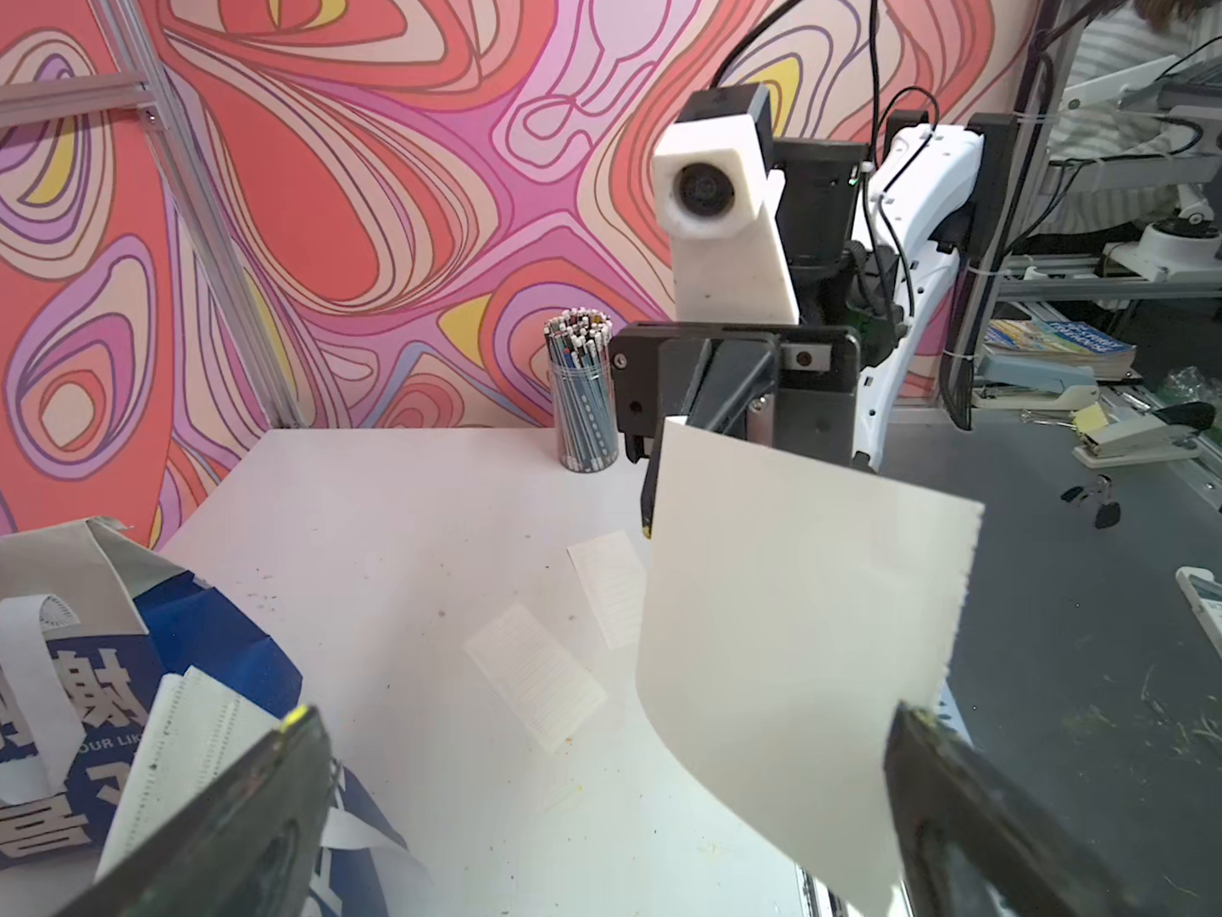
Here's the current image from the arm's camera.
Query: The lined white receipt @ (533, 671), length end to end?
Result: 5.2in
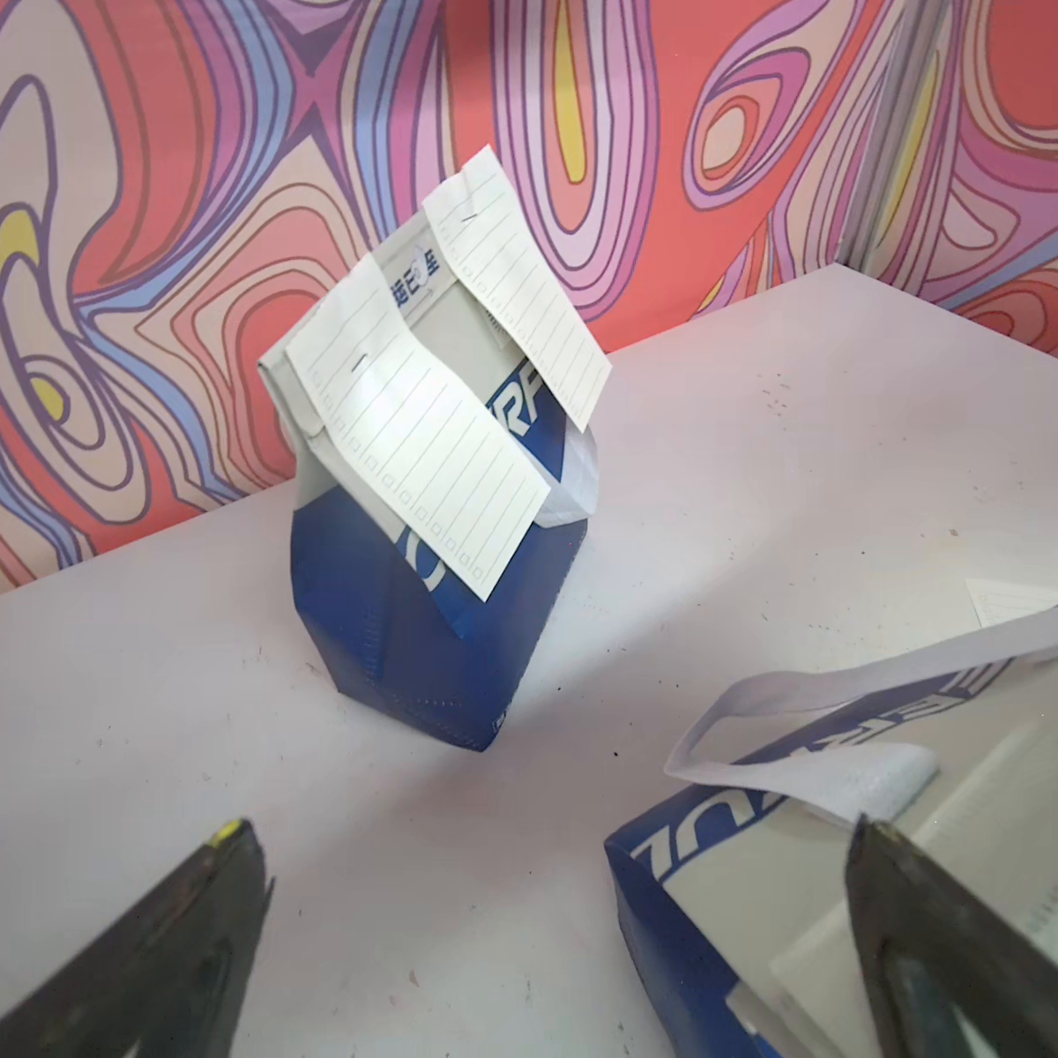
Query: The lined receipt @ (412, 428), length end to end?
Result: 5.3in
